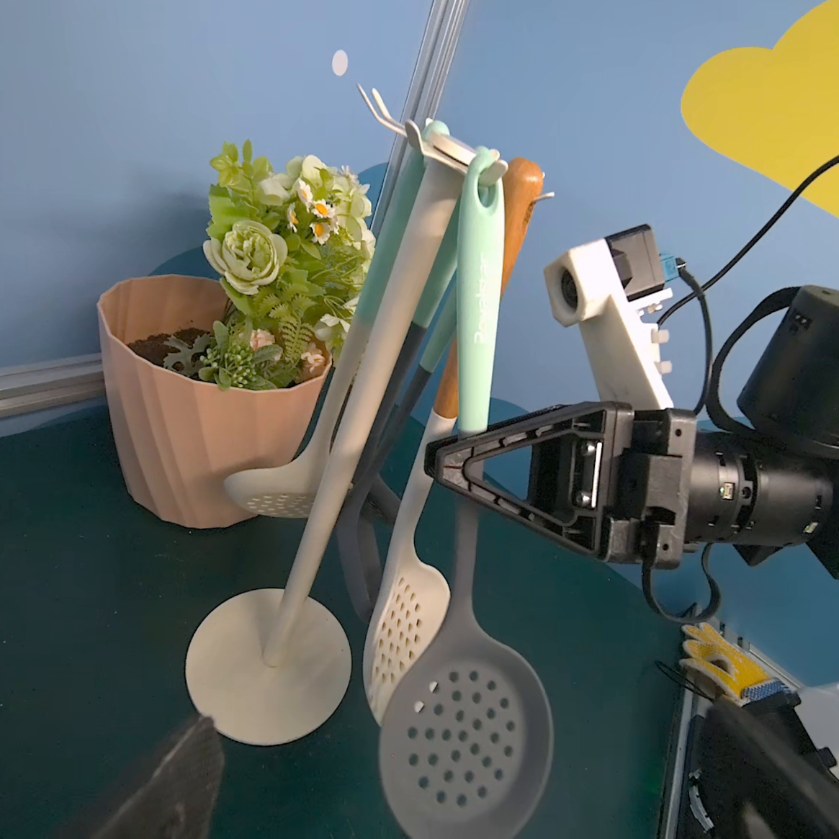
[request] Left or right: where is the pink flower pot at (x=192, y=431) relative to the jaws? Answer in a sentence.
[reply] Aligning the TCP with the pink flower pot at (x=192, y=431) requires a shift to the left.
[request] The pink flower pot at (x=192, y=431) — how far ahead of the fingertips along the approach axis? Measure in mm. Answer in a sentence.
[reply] The along-axis distance from the fingertips to the pink flower pot at (x=192, y=431) works out to 305 mm.
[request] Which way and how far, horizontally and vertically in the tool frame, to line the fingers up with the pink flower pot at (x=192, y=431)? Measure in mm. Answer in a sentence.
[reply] To line the gripper up with the pink flower pot at (x=192, y=431) in its own frame, it should move 221 mm left and 86 mm down.
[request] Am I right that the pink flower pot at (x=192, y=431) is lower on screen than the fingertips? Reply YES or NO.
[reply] NO.
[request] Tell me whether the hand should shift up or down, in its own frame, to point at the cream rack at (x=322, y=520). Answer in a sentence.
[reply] In gripper coordinates, the vertical direction toward the cream rack at (x=322, y=520) is down.
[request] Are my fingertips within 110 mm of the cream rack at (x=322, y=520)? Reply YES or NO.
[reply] NO
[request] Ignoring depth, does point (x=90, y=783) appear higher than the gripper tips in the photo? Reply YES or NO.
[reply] NO.
